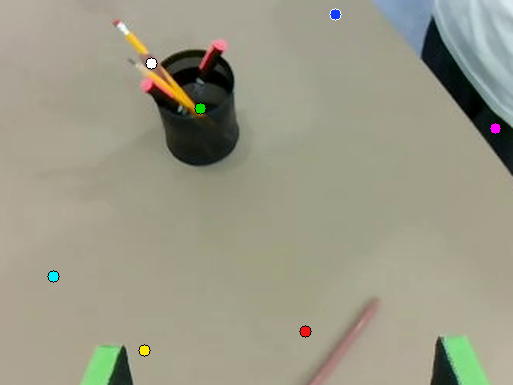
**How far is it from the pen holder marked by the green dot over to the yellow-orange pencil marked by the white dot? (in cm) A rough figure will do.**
8

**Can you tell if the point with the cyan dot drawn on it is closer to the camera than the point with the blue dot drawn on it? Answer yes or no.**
Yes

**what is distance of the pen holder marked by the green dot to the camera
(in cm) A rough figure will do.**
58

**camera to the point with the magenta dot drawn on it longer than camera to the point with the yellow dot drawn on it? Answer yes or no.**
Yes

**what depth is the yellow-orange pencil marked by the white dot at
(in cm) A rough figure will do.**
53

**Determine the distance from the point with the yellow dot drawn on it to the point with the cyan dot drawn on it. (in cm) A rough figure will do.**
13

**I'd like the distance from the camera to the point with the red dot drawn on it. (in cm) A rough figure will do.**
53

